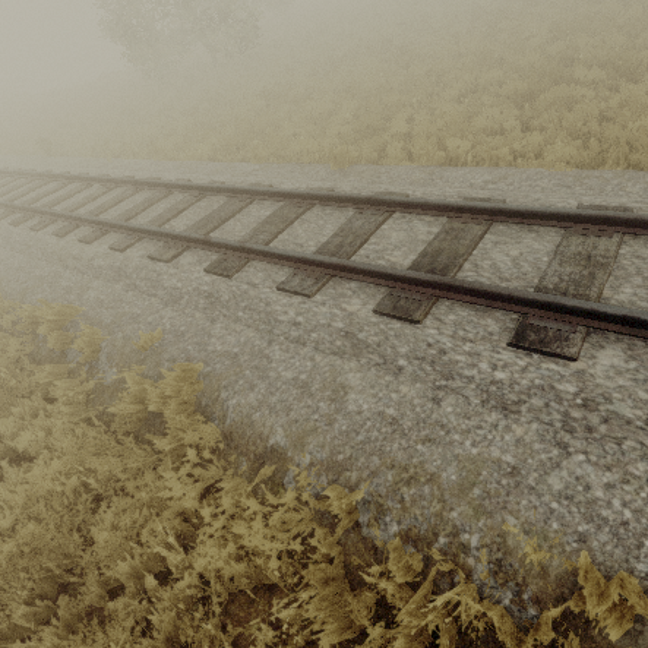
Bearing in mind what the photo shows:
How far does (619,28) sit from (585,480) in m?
13.9

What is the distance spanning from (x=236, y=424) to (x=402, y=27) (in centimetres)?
2007

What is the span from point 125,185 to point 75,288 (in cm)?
389

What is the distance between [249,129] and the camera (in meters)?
12.8

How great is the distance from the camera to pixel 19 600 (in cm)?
397

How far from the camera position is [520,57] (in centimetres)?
1091

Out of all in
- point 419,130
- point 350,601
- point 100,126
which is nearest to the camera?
point 350,601

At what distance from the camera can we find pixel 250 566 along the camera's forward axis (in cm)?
375

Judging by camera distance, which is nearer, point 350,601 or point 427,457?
point 350,601

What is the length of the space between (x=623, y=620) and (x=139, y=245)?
757 cm

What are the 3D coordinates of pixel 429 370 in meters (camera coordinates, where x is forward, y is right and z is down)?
(4.27, 0.95, 0.41)

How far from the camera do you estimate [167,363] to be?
17.9ft

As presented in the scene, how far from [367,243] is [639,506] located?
3.96 meters

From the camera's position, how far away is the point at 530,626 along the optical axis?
2.99 meters

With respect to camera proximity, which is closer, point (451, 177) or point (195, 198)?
point (451, 177)

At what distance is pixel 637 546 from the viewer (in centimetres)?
292

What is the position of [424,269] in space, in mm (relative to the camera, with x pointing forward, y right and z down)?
(5189, 1126, -621)

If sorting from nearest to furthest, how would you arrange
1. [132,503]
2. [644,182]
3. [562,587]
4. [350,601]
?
[562,587], [350,601], [132,503], [644,182]

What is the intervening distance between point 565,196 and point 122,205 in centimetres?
820

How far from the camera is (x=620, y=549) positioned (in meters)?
2.93

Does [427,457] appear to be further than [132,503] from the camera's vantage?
No

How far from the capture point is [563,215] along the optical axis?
5.09 meters

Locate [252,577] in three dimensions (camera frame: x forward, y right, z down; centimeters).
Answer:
(382, -56, 196)
